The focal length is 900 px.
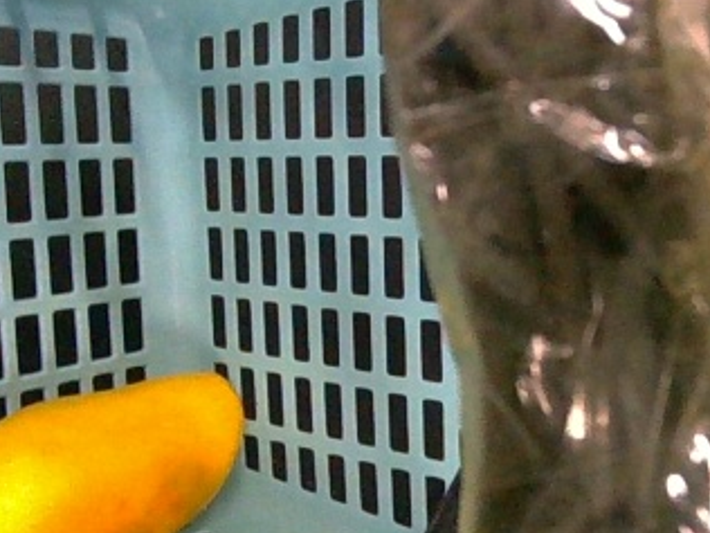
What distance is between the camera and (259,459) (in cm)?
35.4

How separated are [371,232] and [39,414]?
0.122 m

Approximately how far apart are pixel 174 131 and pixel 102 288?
6.5 centimetres

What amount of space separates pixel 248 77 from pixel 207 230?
0.063 metres

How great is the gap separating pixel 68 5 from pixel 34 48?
19 millimetres

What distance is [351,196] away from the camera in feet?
1.012

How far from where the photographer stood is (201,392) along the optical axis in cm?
33.9

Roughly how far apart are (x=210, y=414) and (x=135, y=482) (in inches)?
1.63

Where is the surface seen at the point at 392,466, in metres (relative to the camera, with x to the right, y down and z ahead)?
(0.013, 0.069, 0.311)

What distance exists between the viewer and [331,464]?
13.05 inches

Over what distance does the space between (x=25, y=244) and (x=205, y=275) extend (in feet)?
0.225

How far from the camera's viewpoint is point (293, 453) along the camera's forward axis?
343mm

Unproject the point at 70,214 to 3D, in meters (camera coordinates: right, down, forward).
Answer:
(-0.101, -0.019, 0.336)

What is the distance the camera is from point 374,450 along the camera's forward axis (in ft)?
1.035

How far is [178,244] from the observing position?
1.177ft

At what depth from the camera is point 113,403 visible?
1.039ft

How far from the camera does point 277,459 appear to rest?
350 millimetres

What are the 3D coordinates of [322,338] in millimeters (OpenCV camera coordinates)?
(-11, 26, 326)
